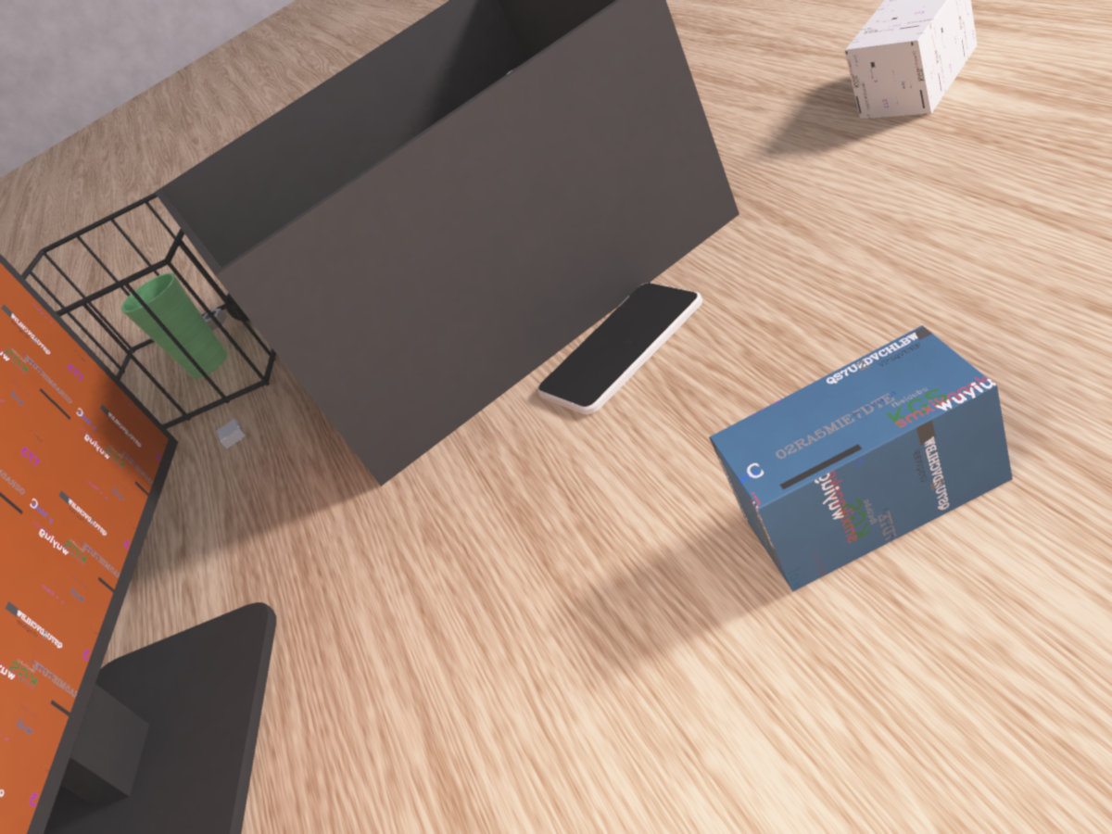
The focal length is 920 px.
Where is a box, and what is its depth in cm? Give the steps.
Position in the image: (865, 455)
Edge pixels: (830, 374), (911, 530)
Apparent span = √((911 − 830)² + (530 − 374)²) = 176 px
Actual span ≈ 9.7 cm
Distance from the camera = focal length × actual span / apparent span = 920 × 9.7 / 176 = 50.7 cm
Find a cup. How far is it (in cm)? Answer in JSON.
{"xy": [177, 322], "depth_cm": 101.2}
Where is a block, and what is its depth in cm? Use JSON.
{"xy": [231, 433], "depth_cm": 90.7}
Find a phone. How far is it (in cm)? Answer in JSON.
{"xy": [618, 347], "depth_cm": 74.4}
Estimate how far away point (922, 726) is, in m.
0.434
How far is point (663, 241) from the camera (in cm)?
80.0
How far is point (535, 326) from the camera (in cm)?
76.9
